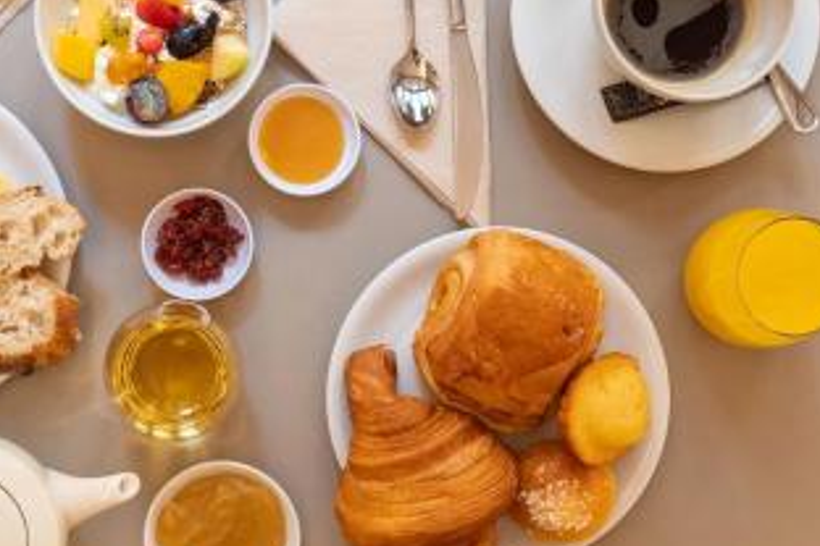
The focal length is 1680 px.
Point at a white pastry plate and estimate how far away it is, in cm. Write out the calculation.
Pixel: (403, 318)
Edge pixels: (353, 305), (663, 439)
Size in the image = √((663 − 353)² + (439 − 305)²) = 338 px
Physical size ≈ 20.4 cm
Depth = focal length × physical size ÷ size in the image = 1680 × 20.4 ÷ 338 = 101.4 cm
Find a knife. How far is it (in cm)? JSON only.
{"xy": [461, 48], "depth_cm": 102.2}
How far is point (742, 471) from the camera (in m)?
1.02
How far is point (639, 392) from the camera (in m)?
0.97
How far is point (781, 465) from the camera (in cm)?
102.2
